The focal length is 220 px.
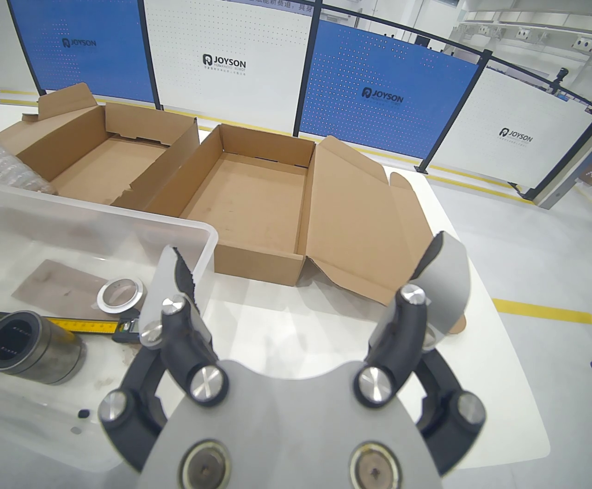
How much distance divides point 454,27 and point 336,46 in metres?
1.63

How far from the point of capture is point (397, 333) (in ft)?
0.23

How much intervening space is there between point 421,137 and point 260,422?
2.79 meters

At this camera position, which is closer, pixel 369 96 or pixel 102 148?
pixel 102 148

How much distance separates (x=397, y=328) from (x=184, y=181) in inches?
15.12

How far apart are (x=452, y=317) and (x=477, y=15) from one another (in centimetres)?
380.6

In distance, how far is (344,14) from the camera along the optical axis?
5.622ft

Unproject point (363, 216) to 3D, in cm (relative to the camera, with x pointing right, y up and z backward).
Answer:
(11.6, 3.2, -38.0)

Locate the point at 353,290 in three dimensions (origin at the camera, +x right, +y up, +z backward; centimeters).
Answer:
(6.3, -6.0, -24.1)

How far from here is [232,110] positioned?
2292 millimetres

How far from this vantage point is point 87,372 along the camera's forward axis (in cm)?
20.5

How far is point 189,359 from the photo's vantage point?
0.211 ft

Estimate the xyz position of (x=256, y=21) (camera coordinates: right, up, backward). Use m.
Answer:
(-0.327, 1.775, -1.732)

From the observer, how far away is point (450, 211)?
1955 mm

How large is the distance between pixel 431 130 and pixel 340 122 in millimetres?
928

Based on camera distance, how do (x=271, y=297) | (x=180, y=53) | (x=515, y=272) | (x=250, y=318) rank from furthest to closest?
(x=180, y=53) → (x=515, y=272) → (x=271, y=297) → (x=250, y=318)

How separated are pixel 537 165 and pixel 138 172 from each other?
139.48 inches

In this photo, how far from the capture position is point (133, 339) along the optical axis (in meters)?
0.22

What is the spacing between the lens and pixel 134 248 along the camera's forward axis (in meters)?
0.27

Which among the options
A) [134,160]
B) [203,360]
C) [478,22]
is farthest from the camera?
[478,22]

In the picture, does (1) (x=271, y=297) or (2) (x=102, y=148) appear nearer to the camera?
(1) (x=271, y=297)

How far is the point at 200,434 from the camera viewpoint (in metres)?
0.05
